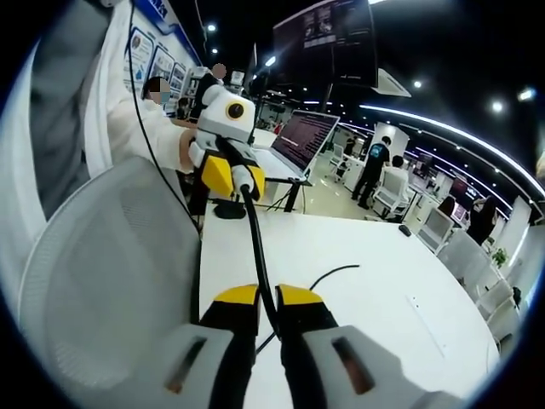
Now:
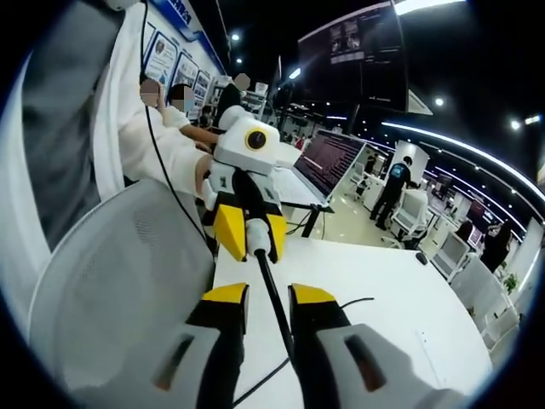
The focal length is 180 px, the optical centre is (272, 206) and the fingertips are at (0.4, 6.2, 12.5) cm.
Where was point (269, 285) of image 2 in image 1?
[253, 227]
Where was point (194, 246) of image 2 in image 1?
[180, 223]
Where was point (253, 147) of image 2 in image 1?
[232, 117]
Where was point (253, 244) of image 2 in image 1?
[239, 181]
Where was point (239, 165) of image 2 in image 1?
[220, 133]
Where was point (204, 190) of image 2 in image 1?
[192, 151]
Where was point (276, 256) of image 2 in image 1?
[258, 195]
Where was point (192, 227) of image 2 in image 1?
[177, 202]
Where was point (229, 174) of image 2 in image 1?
[212, 139]
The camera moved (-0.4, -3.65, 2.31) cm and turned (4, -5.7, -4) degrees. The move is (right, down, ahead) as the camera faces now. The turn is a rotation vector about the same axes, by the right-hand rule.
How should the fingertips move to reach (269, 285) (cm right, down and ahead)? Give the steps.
Match in image 1: (253, 227)
Lens distortion: too large to triangulate
Estimated depth ≈ 11.4 cm
Right of the camera ≈ -0.2 cm
Down from the camera ≈ 5.4 cm
Offset = (right, down, depth) − fingertips = (-0.2, 5.4, 11.4) − (0.4, 6.2, 12.5) = (-0.6, -0.8, -1.1) cm
Between the fingers? yes
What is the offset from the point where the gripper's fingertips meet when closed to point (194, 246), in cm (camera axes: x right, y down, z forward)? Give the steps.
Match in image 1: (180, 223)
Lens distortion: too large to triangulate
Estimated depth ≈ 33.0 cm
Right of the camera ≈ -15.6 cm
Down from the camera ≈ 8.1 cm
Offset = (right, down, depth) − fingertips = (-15.6, 8.1, 33.0) − (0.4, 6.2, 12.5) = (-16.0, 1.9, 20.5) cm
Between the fingers? no
